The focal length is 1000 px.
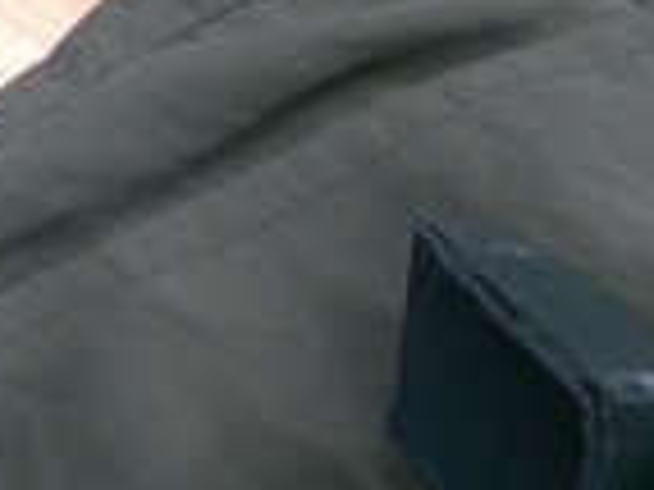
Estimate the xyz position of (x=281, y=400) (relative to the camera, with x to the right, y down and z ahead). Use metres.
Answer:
(-0.005, 0.015, 0.098)

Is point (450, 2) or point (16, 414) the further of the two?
point (450, 2)

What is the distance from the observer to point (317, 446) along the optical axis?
0.315 ft

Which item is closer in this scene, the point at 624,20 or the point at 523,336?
the point at 523,336

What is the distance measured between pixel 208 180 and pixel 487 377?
41 millimetres

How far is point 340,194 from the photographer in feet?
0.361

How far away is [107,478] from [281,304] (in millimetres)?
25

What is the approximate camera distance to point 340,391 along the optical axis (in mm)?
99

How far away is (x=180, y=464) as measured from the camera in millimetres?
93

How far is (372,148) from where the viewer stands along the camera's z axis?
11.3 cm

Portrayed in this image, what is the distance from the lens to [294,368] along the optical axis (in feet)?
0.326

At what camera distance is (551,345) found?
78 mm

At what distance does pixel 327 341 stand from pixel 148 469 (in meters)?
0.022

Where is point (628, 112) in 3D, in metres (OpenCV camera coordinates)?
(0.031, -0.014, 0.115)

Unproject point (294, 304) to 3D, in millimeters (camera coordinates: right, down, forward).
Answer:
(-4, 6, 102)

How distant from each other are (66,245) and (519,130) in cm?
5.0

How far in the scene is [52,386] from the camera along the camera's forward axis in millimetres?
96

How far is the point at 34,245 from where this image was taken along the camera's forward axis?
0.105 m

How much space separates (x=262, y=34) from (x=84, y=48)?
0.033m
